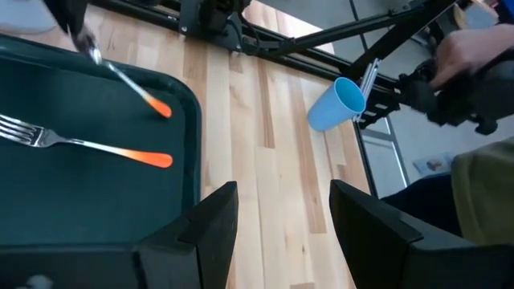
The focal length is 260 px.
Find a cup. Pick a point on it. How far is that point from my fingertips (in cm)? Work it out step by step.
Where the fingertips would meet: at (283, 193), depth: about 11.0 cm
Cup: at (336, 104), depth: about 49.1 cm
Ahead = object depth - fingertip depth = 49.1 - 11.0 = 38.1 cm
Right of the fingertips: about 13.5 cm
Down from the fingertips: about -10.0 cm
Distance = sqrt(ahead^2 + right^2 + down^2) = sqrt(38.1^2 + 13.5^2 + (-10.0)^2) = 41.6 cm
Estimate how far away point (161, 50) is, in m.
0.464
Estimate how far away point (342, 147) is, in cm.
58.3
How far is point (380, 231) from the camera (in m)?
0.069
